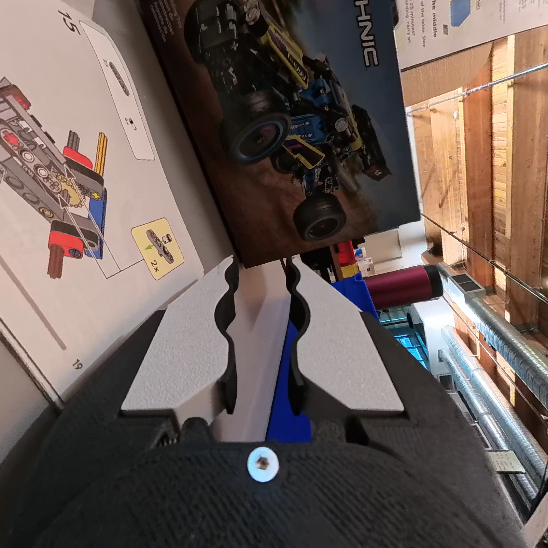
- the spot at pixel (90, 381) depth from viewpoint (inches): 2.6
- the spot at pixel (335, 39) range from camera (inches): 6.3
- depth reading for the spot at pixel (85, 236) (inches): 3.6
- the spot at pixel (202, 97) range from camera (inches): 7.2
- measured depth of the spot at pixel (211, 123) (inches): 7.4
- far object the spot at pixel (53, 500) vs the spot at pixel (5, 282): spot at pixel (5, 282)
- the spot at pixel (335, 39)–the spot at pixel (202, 97) distance (inches): 3.5
